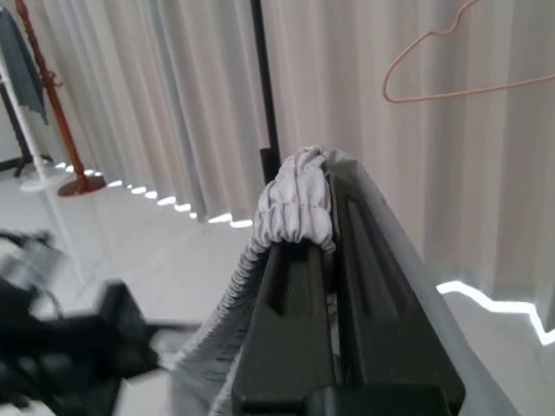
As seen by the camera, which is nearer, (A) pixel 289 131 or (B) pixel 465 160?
(B) pixel 465 160

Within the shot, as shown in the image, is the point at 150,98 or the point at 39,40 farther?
the point at 39,40

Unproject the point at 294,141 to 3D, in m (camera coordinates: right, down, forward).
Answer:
(0.069, -0.284, 1.712)

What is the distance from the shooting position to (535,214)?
1187 mm

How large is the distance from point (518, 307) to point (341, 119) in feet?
2.971

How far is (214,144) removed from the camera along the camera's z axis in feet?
6.809

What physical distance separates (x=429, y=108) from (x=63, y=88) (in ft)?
8.854

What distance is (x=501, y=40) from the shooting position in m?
1.066

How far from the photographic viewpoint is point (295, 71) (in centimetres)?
158.6

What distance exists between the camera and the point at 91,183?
3.123 m

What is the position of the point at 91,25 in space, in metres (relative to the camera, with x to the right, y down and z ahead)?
(-1.094, -1.072, 2.340)

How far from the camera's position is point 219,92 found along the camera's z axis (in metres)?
1.901

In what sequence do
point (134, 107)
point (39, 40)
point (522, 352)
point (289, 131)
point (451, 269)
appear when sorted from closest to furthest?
point (522, 352) < point (451, 269) < point (289, 131) < point (134, 107) < point (39, 40)

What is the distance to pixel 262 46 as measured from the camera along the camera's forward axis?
2.898 feet

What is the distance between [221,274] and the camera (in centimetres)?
180.1

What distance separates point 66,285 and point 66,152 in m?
1.818

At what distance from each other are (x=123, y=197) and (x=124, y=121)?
549 millimetres

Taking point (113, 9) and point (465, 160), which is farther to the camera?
point (113, 9)

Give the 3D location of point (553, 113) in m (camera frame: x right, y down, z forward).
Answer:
(0.739, -0.255, 1.048)

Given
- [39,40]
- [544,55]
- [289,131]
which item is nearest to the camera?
[544,55]

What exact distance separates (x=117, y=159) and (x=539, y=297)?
2.625 meters

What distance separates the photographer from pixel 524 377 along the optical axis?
1118 millimetres

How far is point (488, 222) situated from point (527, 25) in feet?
1.945
